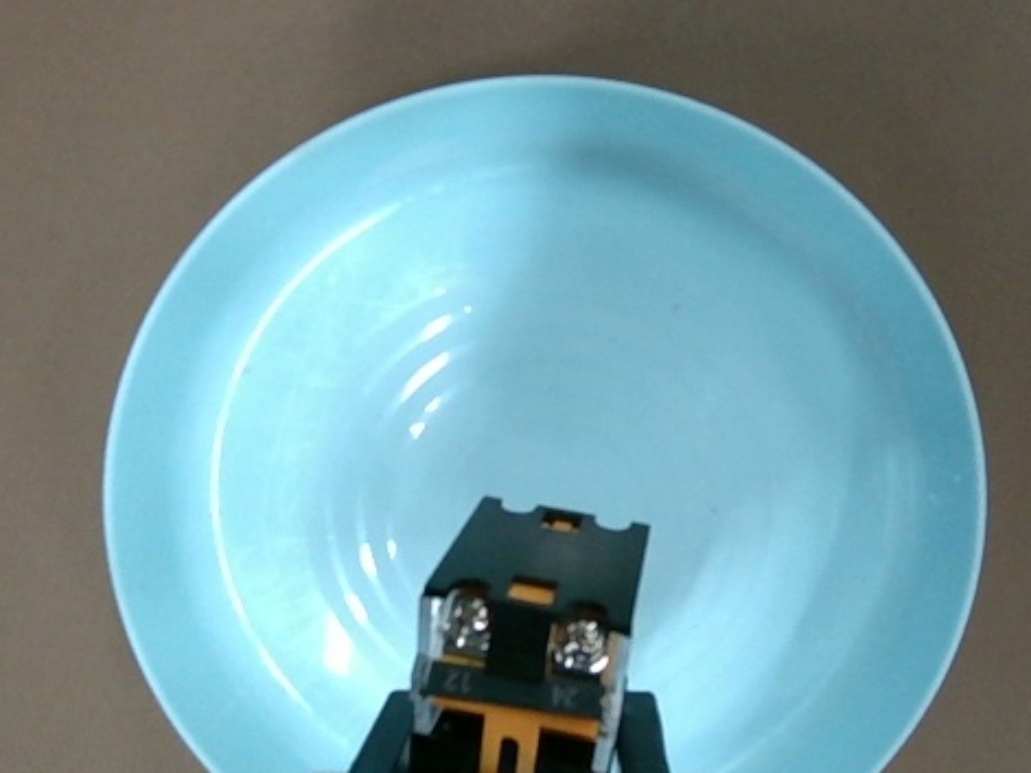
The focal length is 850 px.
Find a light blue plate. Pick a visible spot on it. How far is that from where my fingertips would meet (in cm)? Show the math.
Where the fingertips would meet: pixel (518, 768), depth ≈ 16.4 cm
Light blue plate: pixel (524, 290), depth ≈ 17.9 cm
Forward = object depth − fingertip depth = 17.9 − 16.4 = 1.5 cm
Right of the fingertips ≈ 0.0 cm
Down from the fingertips ≈ -9.5 cm
Total distance = √(forward² + right² + down²) = √(1.5² + 0.0² + (-9.5)²) = 9.6 cm
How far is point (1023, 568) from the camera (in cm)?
20.3
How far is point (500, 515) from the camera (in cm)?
14.6
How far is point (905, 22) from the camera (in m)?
0.17
